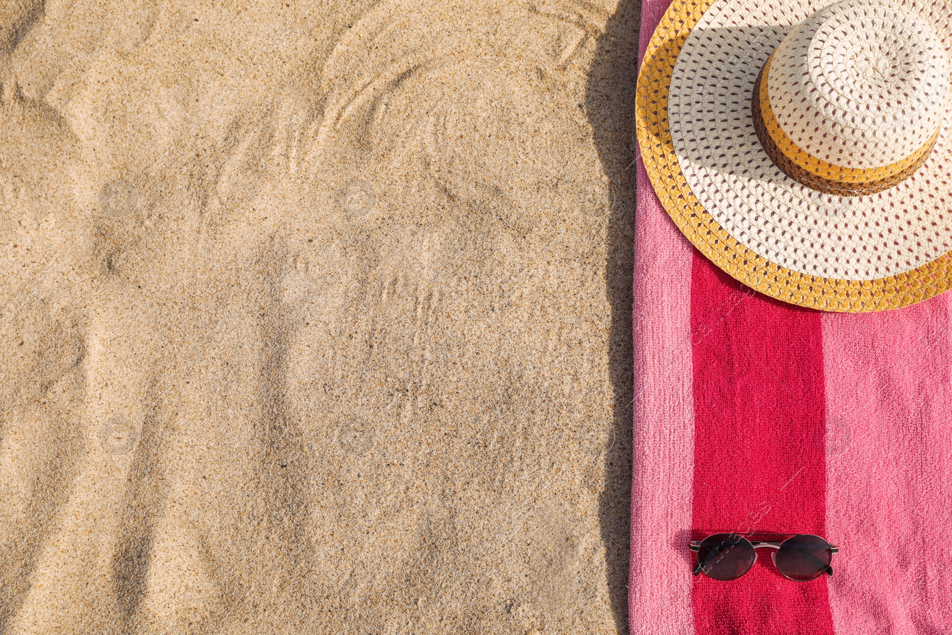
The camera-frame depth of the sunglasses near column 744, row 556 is 65.6 centimeters.
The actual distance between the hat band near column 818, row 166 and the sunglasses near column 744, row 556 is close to 37.5 centimeters.
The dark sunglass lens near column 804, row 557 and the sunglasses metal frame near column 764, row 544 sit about 3.6 centimeters from each other.
